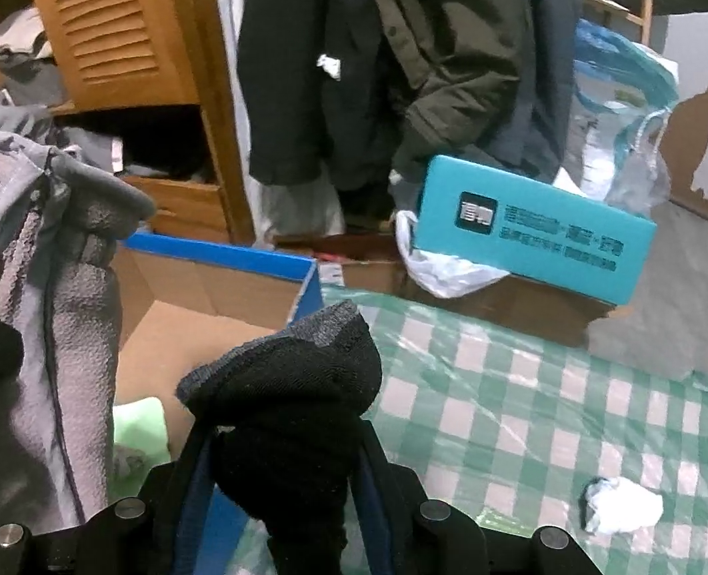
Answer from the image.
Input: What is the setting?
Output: A cluttered room with hanging clothes
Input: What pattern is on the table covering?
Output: It has a green and white checked pattern.
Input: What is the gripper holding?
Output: It is holding a bunched-up piece of black and dark grey knitted fabric.
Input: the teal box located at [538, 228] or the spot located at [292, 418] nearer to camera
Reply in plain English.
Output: Between the spot located at [292, 418] and the teal box located at [538, 228], the nearer to the camera turns out to be the spot located at [292, 418].
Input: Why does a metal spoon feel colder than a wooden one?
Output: Metal conducts heat away from your hand faster than wood does.
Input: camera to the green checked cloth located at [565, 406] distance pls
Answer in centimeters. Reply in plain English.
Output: The green checked cloth located at [565, 406] sits 36.6 centimetres from the camera.
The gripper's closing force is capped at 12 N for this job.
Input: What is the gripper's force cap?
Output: The closing force is capped at 12 N.
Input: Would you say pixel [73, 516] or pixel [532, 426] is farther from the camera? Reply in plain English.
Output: Of pixel [73, 516] and pixel [532, 426], the more distant from the viewpoint is pixel [532, 426].
